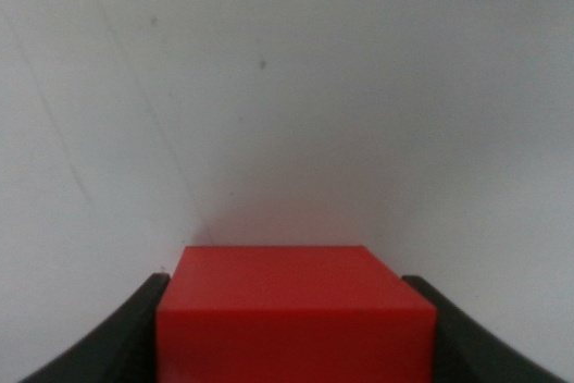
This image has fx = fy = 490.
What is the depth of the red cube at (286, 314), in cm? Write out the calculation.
Actual span ≈ 5.3 cm
Edges: (157, 314), (435, 314)
Span in pixels = 435 − 157 = 278 px
Depth = focal length × actual span ÷ span in pixels = 490 × 5.3 ÷ 278 = 9.3 cm
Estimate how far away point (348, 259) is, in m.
0.125
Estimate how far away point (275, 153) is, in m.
0.134
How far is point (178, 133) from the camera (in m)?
0.132
